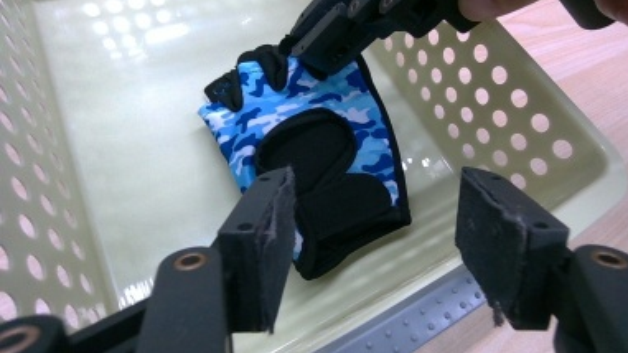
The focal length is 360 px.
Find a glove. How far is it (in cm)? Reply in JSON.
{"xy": [287, 119], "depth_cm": 18.3}
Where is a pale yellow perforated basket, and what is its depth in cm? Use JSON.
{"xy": [119, 40], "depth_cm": 22.4}
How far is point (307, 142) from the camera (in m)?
0.181
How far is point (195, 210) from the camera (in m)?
0.183
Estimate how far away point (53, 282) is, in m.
0.121
